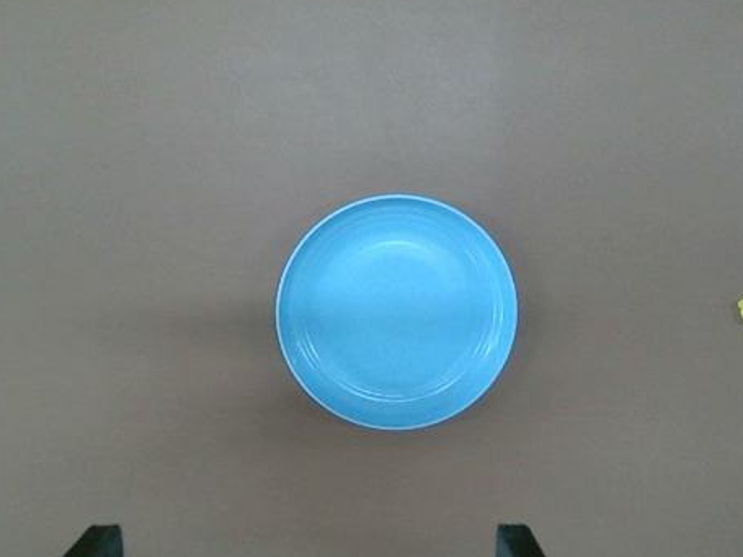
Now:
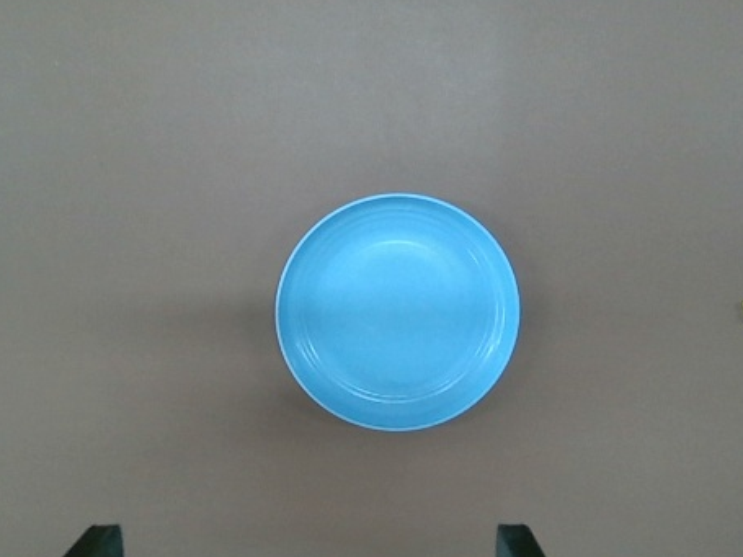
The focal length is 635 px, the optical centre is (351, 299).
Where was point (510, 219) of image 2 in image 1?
[508, 220]
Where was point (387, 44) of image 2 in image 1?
[386, 48]
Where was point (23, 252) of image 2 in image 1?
[26, 253]
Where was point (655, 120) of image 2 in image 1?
[650, 122]
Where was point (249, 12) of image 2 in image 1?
[249, 16]
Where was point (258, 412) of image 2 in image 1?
[259, 412]
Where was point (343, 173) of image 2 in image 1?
[343, 175]
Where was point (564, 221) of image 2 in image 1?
[561, 222]
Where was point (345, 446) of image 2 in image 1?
[345, 446]
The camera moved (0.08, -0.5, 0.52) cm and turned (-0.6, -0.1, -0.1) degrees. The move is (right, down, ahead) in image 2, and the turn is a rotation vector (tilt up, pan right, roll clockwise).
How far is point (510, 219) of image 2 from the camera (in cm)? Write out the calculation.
In image 1: (508, 220)
Lens distortion: small
Without the rotation = (508, 220) rotated by (0.6, 0.1, 0.1) degrees = (510, 213)
Disparity in y = 213 − 219 = -6 px, too small to triangulate
Depth by eye ≈ 51.9 cm
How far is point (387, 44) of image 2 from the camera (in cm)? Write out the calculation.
In image 1: (386, 48)
Lens distortion: small
Without the rotation = (386, 48) rotated by (0.6, 0.1, 0.1) degrees = (388, 40)
Disparity in y = 40 − 44 = -4 px, too small to triangulate
Depth by eye ≈ 49.5 cm
